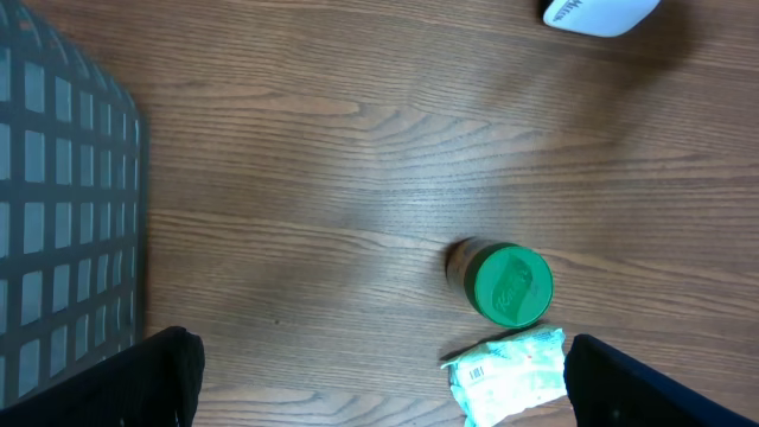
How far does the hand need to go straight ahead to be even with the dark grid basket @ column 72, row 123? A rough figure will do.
0.16 metres
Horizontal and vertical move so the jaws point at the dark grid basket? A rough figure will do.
left 0.18 metres, up 0.02 metres
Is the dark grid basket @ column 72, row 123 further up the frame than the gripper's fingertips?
yes
